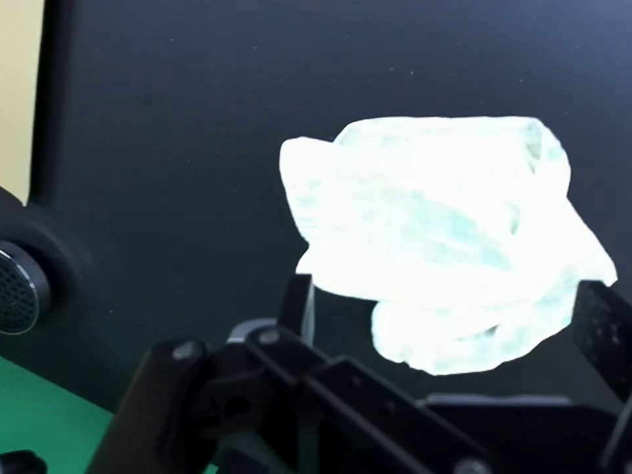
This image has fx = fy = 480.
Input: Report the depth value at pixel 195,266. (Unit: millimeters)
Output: 429 mm
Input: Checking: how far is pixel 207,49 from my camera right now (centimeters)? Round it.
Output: 36 cm
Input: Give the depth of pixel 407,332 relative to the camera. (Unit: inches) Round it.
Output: 13 in
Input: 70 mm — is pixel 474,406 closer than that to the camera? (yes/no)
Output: no
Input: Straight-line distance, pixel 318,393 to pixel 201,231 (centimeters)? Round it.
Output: 34 cm
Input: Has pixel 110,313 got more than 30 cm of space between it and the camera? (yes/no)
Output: yes
